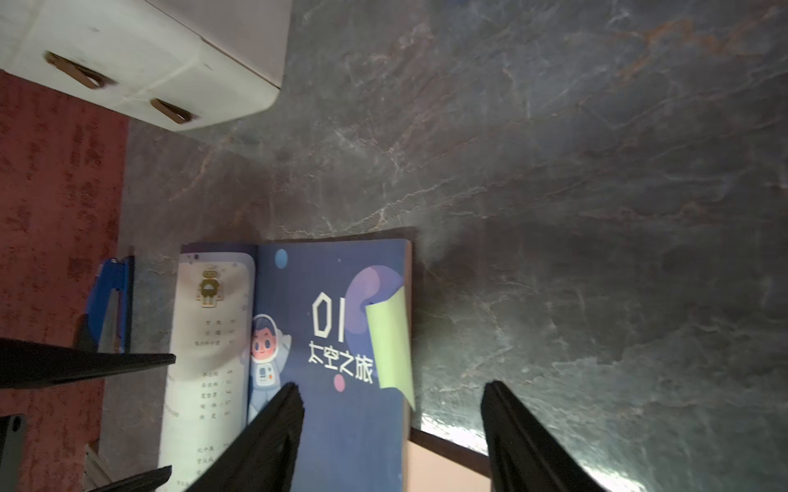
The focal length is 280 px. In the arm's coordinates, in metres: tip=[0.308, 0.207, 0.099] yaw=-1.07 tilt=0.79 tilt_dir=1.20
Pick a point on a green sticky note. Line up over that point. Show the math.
Green sticky note: at (390, 345)
Spot straight below the gripper: (471, 344)
Gap right in the image ≈ -0.054 m
Gap up in the image ≈ -0.006 m
Image right, in the arm's axes = (cos(yaw), sin(yaw)) = (cos(-1.07), sin(-1.07)) = (0.480, -0.877)
Image up, in the arm's axes = (-sin(yaw), cos(yaw)) = (0.877, 0.480)
Move = gap right · image right + gap up · image up = -0.054 · (0.480, -0.877) + (-0.006) · (0.877, 0.480) = (-0.031, 0.044) m
New position = tip + move = (0.308, 0.207) + (-0.031, 0.044) = (0.277, 0.251) m
Length of the move = √((-0.031)² + 0.044²) = 0.054 m
Lined up already (within 0.02 m)? 0.054 ≥ 0.02, so no
